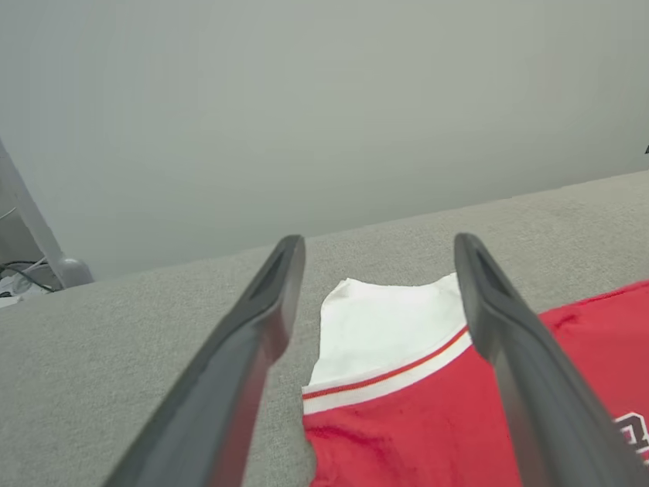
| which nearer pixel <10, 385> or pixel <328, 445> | Pixel <328, 445>. |
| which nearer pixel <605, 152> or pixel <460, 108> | Pixel <460, 108>. |
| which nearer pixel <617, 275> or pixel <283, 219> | Pixel <617, 275>. |
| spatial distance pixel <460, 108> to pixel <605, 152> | 0.36 metres. |
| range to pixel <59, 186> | 0.58 metres. |
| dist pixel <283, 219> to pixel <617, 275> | 0.49 metres. |
